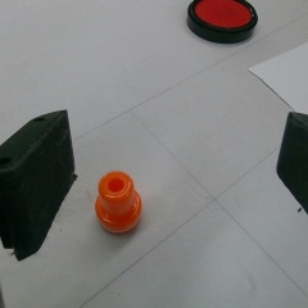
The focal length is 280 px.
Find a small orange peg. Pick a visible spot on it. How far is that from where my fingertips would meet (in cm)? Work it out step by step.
Where the fingertips would meet: pixel (170, 142), depth ≈ 10.8 cm
Small orange peg: pixel (118, 203), depth ≈ 13.7 cm
Forward = object depth - fingertip depth = 13.7 - 10.8 = 2.9 cm
Right of the fingertips ≈ -2.4 cm
Down from the fingertips ≈ 2.9 cm
Straight-line distance = sqrt(forward^2 + right^2 + down^2) = sqrt(2.9^2 + (-2.4)^2 + 2.9^2) = 4.8 cm
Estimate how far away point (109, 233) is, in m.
0.159
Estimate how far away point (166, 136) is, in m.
0.199
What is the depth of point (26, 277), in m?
0.143
